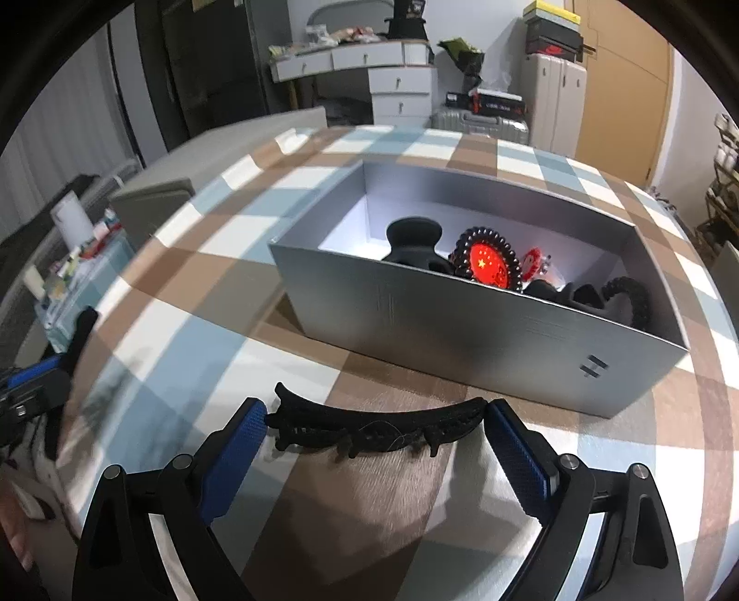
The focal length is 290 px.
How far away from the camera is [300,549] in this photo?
0.289 ft

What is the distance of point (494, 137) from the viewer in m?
1.04

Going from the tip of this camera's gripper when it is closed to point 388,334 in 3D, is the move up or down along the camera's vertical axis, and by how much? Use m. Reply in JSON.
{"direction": "up", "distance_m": 0.030}

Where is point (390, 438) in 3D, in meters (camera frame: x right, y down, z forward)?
(0.005, 0.047, 0.108)

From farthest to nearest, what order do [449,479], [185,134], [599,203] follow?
[185,134] → [599,203] → [449,479]

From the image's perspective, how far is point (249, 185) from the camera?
12.64 inches

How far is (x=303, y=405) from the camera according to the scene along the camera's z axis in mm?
112

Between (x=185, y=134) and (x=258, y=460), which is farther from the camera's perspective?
(x=185, y=134)

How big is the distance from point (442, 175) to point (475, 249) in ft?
0.16

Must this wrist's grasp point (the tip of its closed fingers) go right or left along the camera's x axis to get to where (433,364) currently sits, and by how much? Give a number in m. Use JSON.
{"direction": "right", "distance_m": 0.025}

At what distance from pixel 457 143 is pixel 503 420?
430 millimetres

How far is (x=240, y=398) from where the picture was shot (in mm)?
136

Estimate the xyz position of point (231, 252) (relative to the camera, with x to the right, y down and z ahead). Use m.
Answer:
(-0.128, -0.061, 0.222)

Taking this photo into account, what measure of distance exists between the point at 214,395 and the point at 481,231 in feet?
0.58

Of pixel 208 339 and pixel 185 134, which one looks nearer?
pixel 208 339

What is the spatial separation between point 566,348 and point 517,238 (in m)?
0.10

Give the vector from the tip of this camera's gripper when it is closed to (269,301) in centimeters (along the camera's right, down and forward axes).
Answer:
(-7.2, -4.9, 5.0)

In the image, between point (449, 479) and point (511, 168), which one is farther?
point (511, 168)

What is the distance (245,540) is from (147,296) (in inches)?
8.79

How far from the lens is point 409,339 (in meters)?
0.12

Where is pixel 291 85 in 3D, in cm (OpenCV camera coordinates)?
(-56.0, -153.6, 132.2)

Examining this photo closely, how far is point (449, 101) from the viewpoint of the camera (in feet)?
3.51

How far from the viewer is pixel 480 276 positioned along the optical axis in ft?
0.49

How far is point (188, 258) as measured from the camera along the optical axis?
0.23 metres

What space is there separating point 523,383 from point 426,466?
0.187 feet

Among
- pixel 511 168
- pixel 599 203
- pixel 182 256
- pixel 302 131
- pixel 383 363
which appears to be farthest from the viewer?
pixel 302 131

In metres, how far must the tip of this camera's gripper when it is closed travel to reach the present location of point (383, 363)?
0.02
